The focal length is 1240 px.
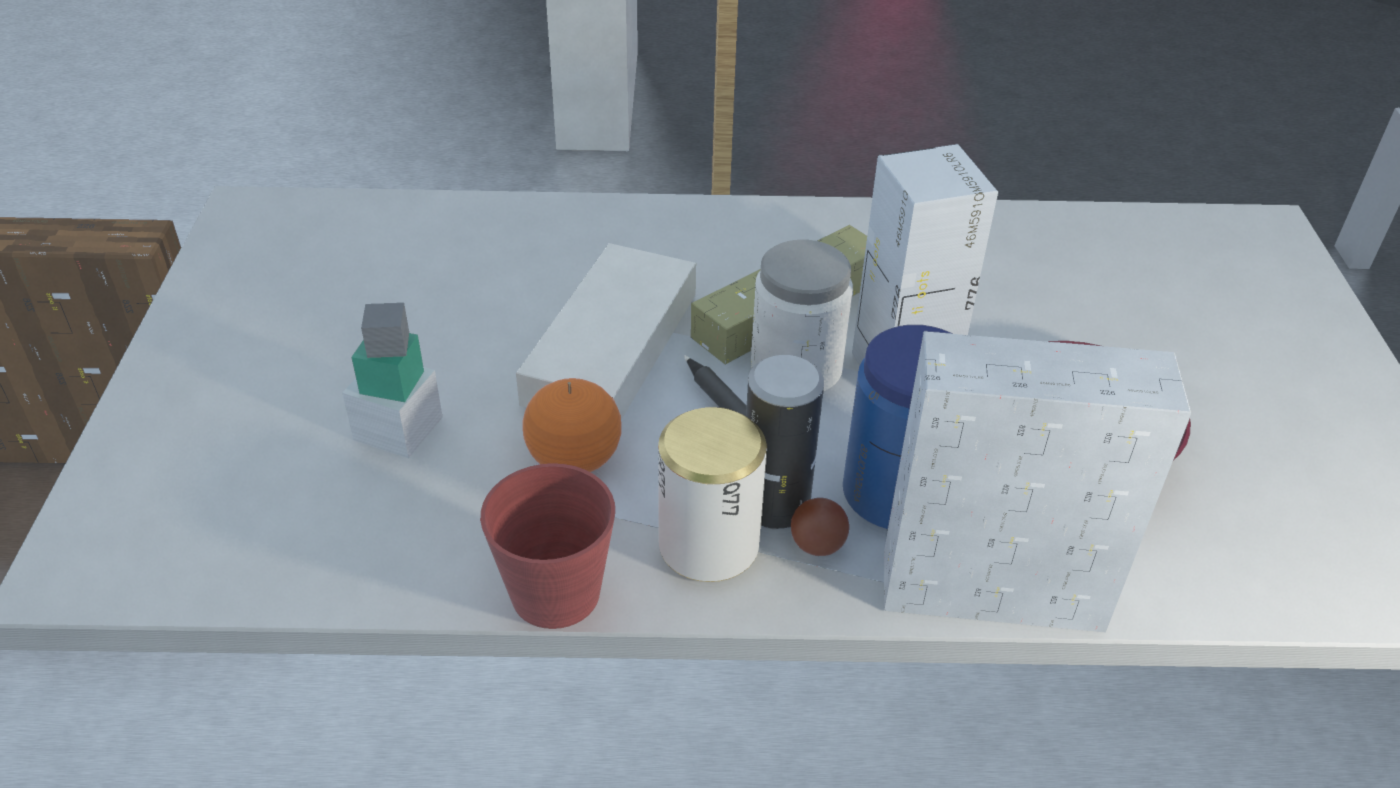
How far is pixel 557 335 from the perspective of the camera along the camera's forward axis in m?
1.039

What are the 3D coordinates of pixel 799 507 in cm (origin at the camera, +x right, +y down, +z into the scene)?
(7.3, 8.3, 90.4)

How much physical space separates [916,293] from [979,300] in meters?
0.205

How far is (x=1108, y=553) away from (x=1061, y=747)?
3.441ft

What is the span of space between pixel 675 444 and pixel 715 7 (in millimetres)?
2881

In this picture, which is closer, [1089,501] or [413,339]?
[1089,501]

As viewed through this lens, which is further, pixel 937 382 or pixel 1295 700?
pixel 1295 700

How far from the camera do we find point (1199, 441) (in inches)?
39.93

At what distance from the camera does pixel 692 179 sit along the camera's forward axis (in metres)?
2.831

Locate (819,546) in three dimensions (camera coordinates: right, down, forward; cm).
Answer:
(8.6, 10.9, 89.0)

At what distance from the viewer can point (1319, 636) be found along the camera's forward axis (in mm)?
870

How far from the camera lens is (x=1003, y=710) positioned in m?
1.797

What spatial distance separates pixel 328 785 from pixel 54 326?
2.754 feet

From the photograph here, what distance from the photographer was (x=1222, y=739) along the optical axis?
69.63 inches

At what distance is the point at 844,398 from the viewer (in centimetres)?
104.4

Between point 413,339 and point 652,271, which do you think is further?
point 652,271

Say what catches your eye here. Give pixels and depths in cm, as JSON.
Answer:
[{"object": "block", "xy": [389, 372], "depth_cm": 93.7}, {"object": "can", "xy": [710, 493], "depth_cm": 82.8}]

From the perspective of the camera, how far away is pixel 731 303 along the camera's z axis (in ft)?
3.515
